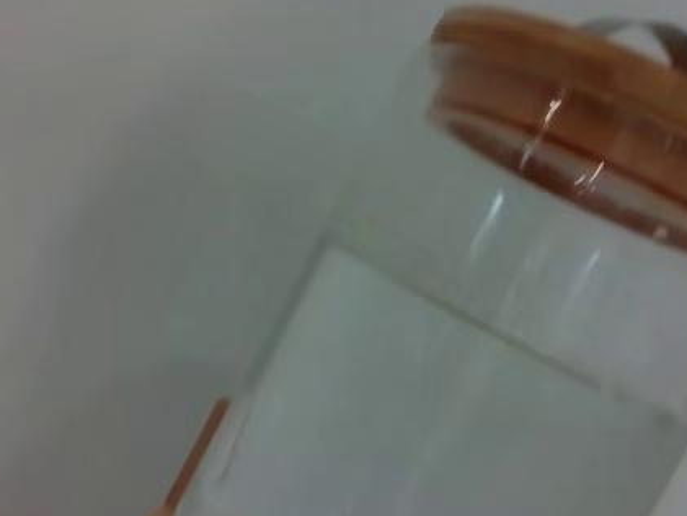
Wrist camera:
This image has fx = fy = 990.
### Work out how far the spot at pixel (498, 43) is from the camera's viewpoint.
0.295 metres

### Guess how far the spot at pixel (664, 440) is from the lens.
0.304 metres

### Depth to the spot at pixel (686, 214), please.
0.287 metres

